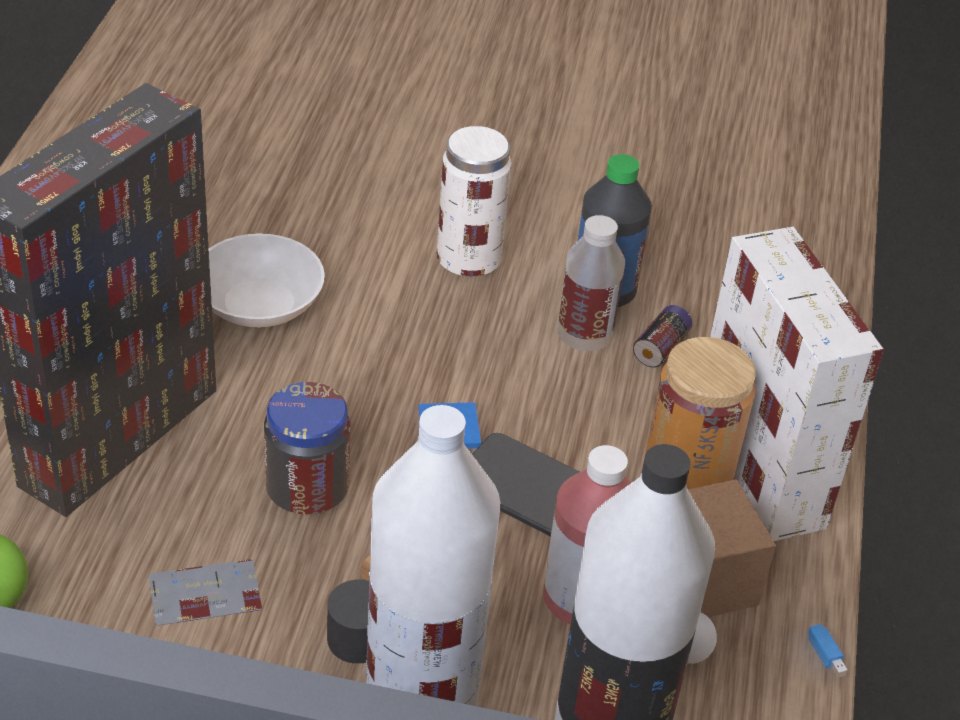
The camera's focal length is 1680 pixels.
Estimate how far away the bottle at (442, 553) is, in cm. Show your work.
True size: about 8.5 cm
Opposite edges: (371, 545), (493, 559)
Size in pixels = sqrt((493 - 371)^2 + (559 - 545)^2) = 123 px
Depth = focal length * true size / size in pixels = 1680 * 8.5 / 123 = 116.1 cm
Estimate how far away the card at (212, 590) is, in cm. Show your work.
True size: about 8.5 cm
Opposite edges: (152, 599), (257, 584)
Size in pixels = sqrt((257 - 152)^2 + (599 - 584)^2) = 106 px
Depth = focal length * true size / size in pixels = 1680 * 8.5 / 106 = 134.7 cm
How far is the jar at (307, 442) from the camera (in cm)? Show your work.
True size: about 11.3 cm
Opposite edges: (307, 382), (307, 513)
Size in pixels = 513 - 382 = 131 px
Depth = focal length * true size / size in pixels = 1680 * 11.3 / 131 = 144.9 cm
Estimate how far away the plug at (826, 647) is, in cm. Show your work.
True size: about 4.7 cm
Opposite edges: (813, 626), (843, 675)
Size in pixels = sqrt((843 - 813)^2 + (675 - 626)^2) = 57 px
Depth = focal length * true size / size in pixels = 1680 * 4.7 / 57 = 138.5 cm
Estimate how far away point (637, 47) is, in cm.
201.4
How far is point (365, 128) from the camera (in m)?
1.858
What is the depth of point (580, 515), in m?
1.300
